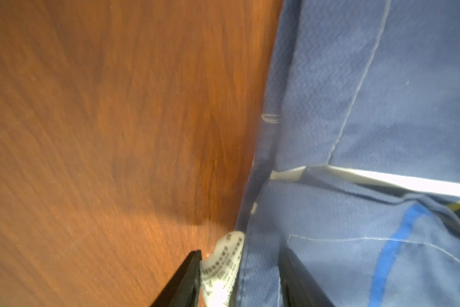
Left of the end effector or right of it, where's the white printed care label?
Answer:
left
